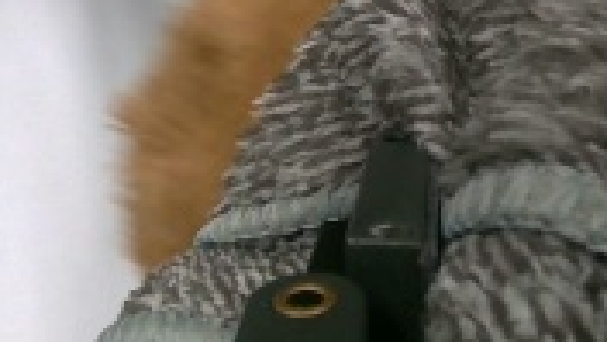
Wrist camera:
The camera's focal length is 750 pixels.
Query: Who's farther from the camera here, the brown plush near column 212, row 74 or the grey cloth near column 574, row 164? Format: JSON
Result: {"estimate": "brown plush"}
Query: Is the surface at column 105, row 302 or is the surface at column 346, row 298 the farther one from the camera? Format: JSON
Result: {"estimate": "surface at column 105, row 302"}
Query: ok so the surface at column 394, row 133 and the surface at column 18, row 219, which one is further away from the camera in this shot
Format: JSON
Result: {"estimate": "surface at column 18, row 219"}
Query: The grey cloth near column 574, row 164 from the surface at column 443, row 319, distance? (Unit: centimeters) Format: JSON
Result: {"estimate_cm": 2.2}
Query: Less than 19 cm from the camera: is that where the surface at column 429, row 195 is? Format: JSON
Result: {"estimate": true}
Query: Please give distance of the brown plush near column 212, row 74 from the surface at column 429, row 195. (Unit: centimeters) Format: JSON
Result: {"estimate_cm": 19.7}
